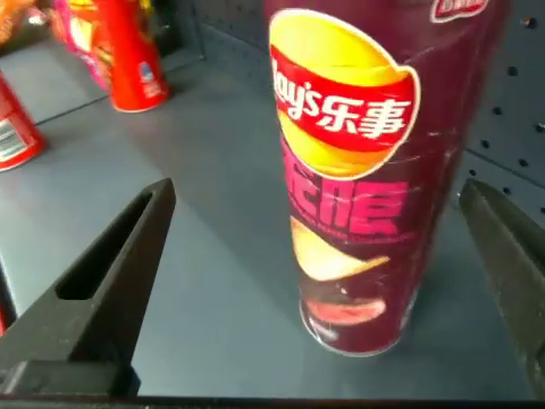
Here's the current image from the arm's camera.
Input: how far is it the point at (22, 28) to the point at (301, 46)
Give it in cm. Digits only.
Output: 69.5
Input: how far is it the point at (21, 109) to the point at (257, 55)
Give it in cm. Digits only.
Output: 23.8
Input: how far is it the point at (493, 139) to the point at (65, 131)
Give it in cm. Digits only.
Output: 40.1
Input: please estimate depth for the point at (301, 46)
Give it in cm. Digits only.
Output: 8.4
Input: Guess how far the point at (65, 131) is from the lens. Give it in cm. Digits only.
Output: 40.6
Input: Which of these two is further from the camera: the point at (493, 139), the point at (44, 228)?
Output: point at (44, 228)
